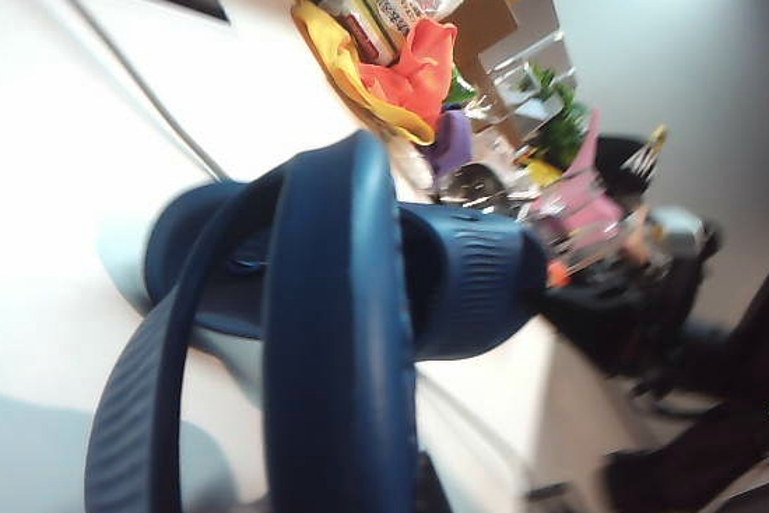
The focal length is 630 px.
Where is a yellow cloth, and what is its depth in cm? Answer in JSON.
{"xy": [334, 45], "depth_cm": 82.3}
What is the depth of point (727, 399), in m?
0.458
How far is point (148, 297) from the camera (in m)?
0.356
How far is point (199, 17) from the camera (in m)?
0.583
